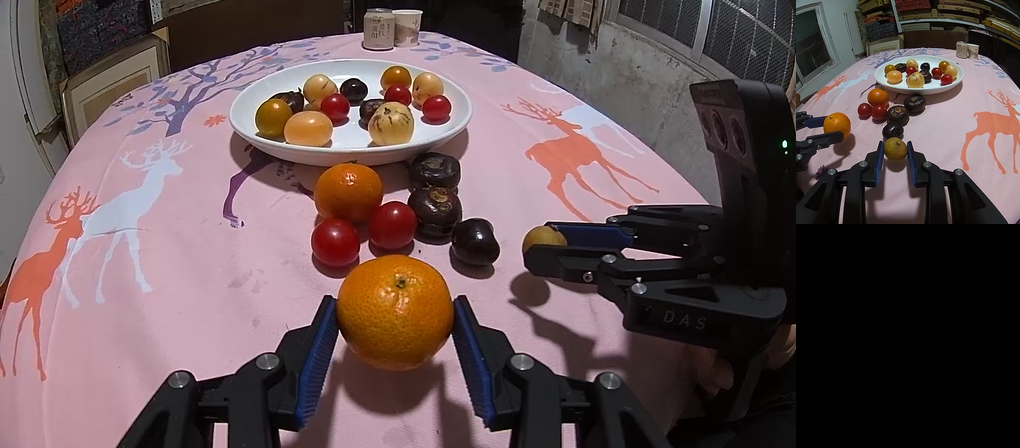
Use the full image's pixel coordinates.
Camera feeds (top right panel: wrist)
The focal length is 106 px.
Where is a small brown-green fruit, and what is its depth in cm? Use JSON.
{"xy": [895, 151], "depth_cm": 10.8}
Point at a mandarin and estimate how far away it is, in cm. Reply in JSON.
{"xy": [837, 125], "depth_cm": 13.3}
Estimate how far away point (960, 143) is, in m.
0.134
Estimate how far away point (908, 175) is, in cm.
12.1
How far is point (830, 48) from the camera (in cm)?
104.7
